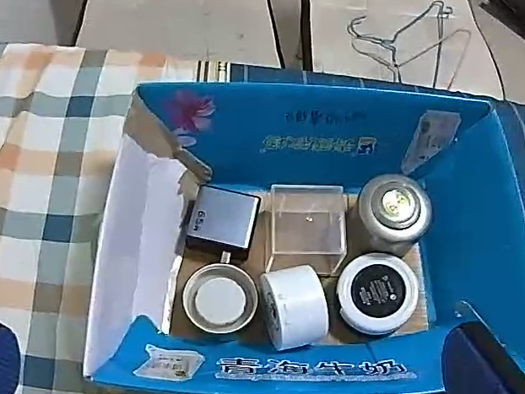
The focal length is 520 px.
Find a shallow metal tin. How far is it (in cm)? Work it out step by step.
Position in the image: (221, 297)
Opposite edges: (219, 263), (219, 335)
Size in pixels = 335 - 263 = 72 px
Physical size ≈ 6.4 cm
Distance from the camera = focal length × physical size / size in pixels = 520 × 6.4 / 72 = 46.2 cm
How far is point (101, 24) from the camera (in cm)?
107.2
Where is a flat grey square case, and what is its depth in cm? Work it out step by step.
Position in the image: (223, 218)
Opposite edges: (190, 209), (253, 225)
Size in pixels = √((253 - 190)² + (225 - 209)²) = 65 px
Physical size ≈ 5.9 cm
Distance from the camera = focal length × physical size / size in pixels = 520 × 5.9 / 65 = 47.2 cm
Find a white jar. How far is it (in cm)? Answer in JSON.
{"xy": [294, 305], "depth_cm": 39.5}
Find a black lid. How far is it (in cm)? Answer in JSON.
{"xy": [379, 294], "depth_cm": 43.2}
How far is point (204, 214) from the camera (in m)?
0.468
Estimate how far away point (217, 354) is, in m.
0.407
